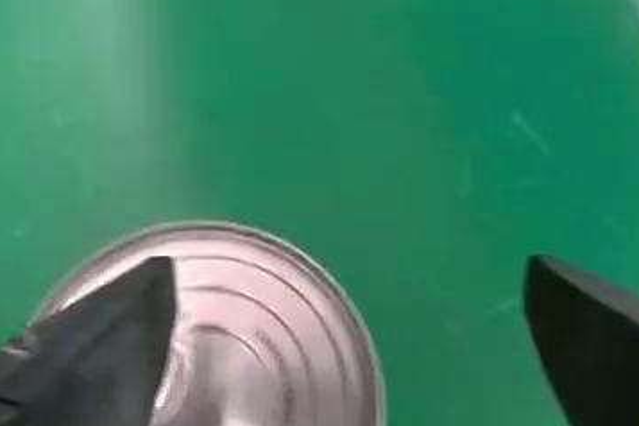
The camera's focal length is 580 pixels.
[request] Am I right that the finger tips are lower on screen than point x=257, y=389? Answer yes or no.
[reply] No
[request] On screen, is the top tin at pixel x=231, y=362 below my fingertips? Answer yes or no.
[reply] Yes
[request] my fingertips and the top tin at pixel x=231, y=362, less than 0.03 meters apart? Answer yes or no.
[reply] No
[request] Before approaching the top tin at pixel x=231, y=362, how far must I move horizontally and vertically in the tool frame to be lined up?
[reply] 0.032 meters to the left and 0.048 meters down
